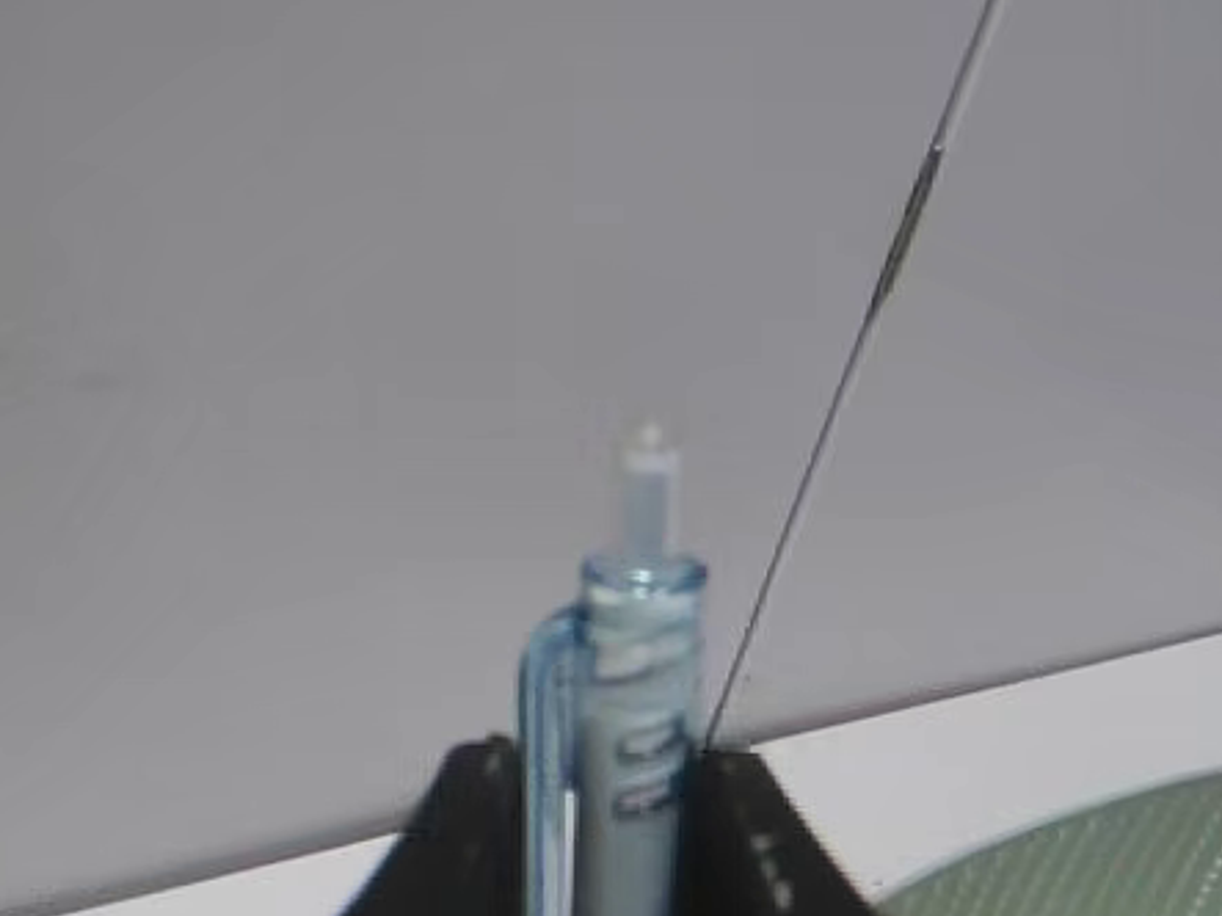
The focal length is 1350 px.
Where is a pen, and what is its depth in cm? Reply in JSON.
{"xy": [613, 663], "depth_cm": 10.7}
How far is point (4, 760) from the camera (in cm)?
32.5
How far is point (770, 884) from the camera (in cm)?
9.2
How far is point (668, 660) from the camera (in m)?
0.108
